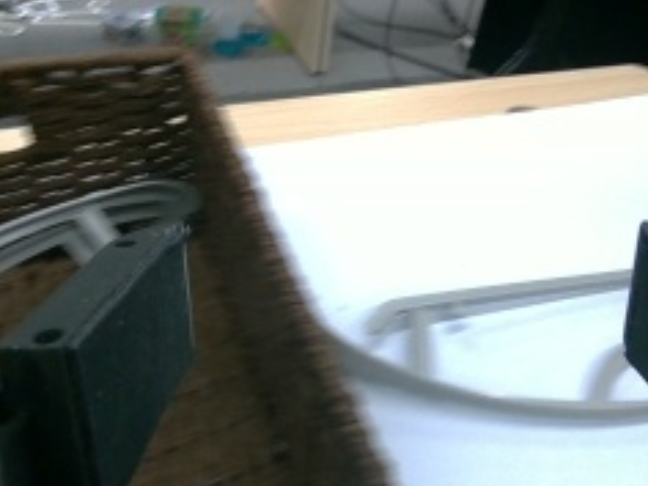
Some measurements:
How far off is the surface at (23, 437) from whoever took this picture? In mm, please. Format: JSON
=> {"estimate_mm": 70}
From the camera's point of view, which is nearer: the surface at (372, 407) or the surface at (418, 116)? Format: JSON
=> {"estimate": "surface at (372, 407)"}
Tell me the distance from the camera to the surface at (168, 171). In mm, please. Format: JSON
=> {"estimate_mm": 378}
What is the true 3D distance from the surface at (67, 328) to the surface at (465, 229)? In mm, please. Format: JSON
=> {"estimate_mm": 387}
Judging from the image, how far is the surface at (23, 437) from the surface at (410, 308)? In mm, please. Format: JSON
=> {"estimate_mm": 315}
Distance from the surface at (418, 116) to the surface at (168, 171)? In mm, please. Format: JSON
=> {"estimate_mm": 281}
